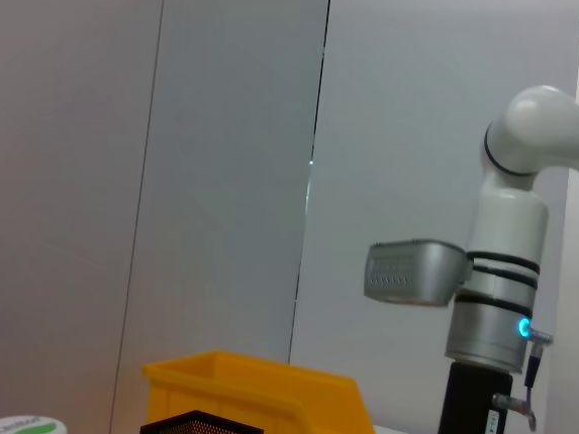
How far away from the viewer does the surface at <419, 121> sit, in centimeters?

97.7

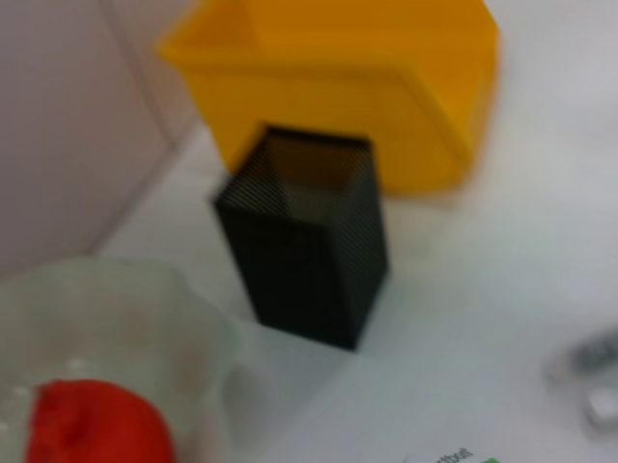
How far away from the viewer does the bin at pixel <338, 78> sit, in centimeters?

37.7

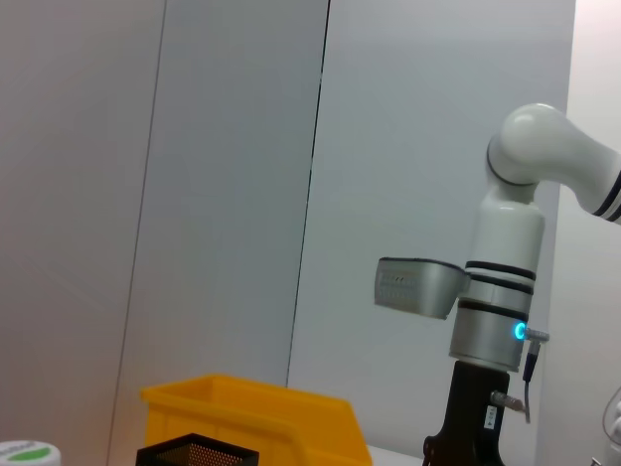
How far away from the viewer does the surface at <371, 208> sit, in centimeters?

100.5

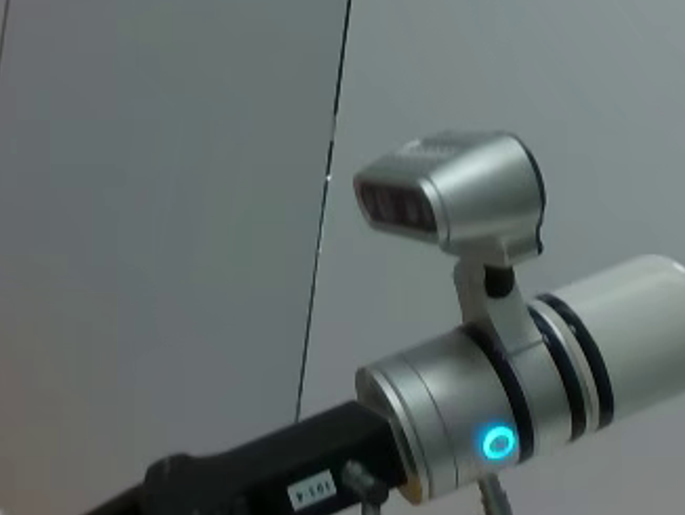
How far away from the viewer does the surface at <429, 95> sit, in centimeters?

102.3

